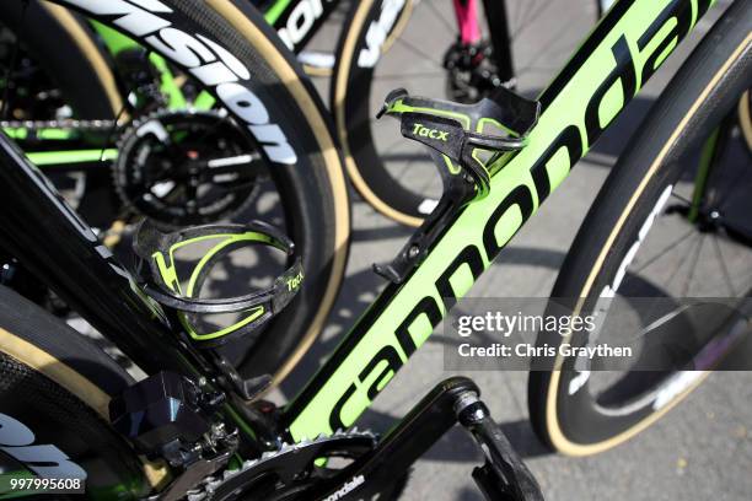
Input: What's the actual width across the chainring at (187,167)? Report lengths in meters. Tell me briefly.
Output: 0.21 metres, roughly.
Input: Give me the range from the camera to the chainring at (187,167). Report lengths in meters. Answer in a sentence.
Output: That's 1.46 metres.
